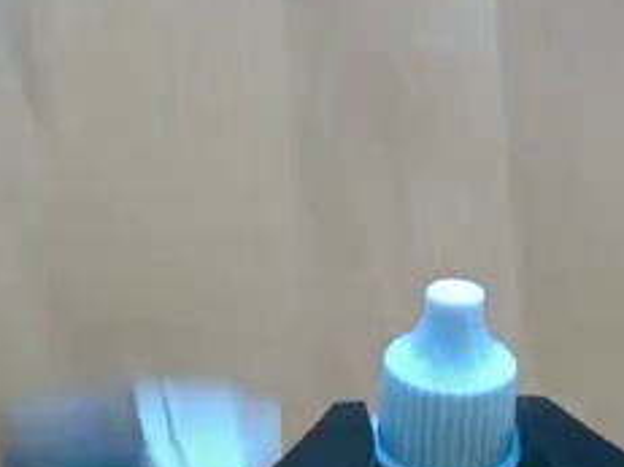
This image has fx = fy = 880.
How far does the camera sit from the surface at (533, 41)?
about 200mm
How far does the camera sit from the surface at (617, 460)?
about 81mm
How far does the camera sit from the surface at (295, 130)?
about 180mm
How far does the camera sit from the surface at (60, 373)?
about 159mm
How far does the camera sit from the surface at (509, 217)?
about 192mm
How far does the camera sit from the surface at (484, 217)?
about 191mm
